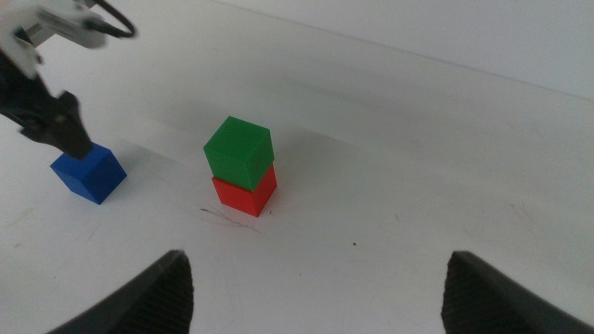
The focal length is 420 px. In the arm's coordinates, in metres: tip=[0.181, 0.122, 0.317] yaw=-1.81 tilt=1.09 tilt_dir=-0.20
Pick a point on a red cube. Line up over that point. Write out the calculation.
Red cube: pixel (246, 194)
Where the gripper would land: below the picture
Gap right in the picture ≈ -0.081 m
Gap up in the picture ≈ 0.224 m
Picture right, in the arm's axes = (cos(yaw), sin(yaw)) = (cos(-1.81), sin(-1.81)) = (-0.237, -0.972)
Picture up, in the arm's axes = (-sin(yaw), cos(yaw)) = (0.972, -0.237)
Move = gap right * picture right + gap up * picture up = -0.081 * (-0.237, -0.972) + 0.224 * (0.972, -0.237) = (0.237, 0.026) m
Target = tip + move = (0.181, 0.122) + (0.237, 0.026) = (0.418, 0.148) m
Length of the move = sqrt(0.237^2 + 0.026^2) = 0.238 m
Already lined up (within 0.02 m)? 0.238 >= 0.02, so no
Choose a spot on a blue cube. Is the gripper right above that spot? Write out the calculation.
Blue cube: pixel (89, 173)
Where the gripper would land: below the picture
Gap right in the picture ≈ -0.261 m
Gap up in the picture ≈ 0.256 m
Picture right, in the arm's axes = (cos(yaw), sin(yaw)) = (cos(-1.81), sin(-1.81)) = (-0.237, -0.972)
Picture up, in the arm's axes = (-sin(yaw), cos(yaw)) = (0.972, -0.237)
Move = gap right * picture right + gap up * picture up = -0.261 * (-0.237, -0.972) + 0.256 * (0.972, -0.237) = (0.311, 0.193) m
Target = tip + move = (0.181, 0.122) + (0.311, 0.193) = (0.492, 0.315) m
Length of the move = sqrt(0.311^2 + 0.193^2) = 0.366 m
Lined up (within 0.02 m)? 0.366 >= 0.02, so no
